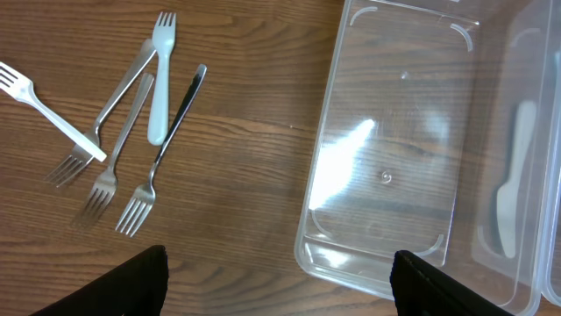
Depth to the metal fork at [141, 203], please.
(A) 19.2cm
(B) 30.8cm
(B) 30.8cm

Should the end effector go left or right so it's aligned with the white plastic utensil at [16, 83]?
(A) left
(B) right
(A) left

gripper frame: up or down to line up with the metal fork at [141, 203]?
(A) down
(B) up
(A) down

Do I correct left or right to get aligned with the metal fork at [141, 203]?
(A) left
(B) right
(A) left

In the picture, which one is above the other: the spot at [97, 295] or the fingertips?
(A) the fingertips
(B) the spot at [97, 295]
(A) the fingertips

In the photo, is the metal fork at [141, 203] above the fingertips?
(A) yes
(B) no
(A) yes

